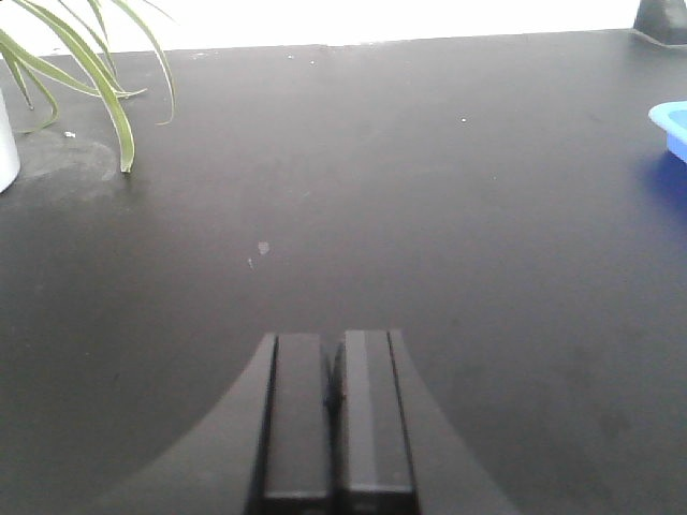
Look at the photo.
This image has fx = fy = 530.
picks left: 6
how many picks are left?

6 picks

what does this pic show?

A dark tabletop seen from behind a two-fingered gripper, with long green leaves at the upper left and part of a blue object at the right edge.

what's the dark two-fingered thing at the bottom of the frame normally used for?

Gripping and picking up objects

Which one's further back, the point at (525, 456) or the blue plastic tray located at (670, 119)?

The blue plastic tray located at (670, 119)

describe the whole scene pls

A mostly bare, dark, slightly shiny surface fills the view, with a few pale specks on it and a bright background behind. Long thin green leaves hang in at the upper left near a white object, and a blue object with a rim is cut off at the right edge. Two dark gripper fingers sit close together at the bottom center.

If you stretched a string from the point at (76, 487) straight to the blue plastic tray located at (670, 119), how long would it be (metres)? No need to be exact.

Around 0.50 m

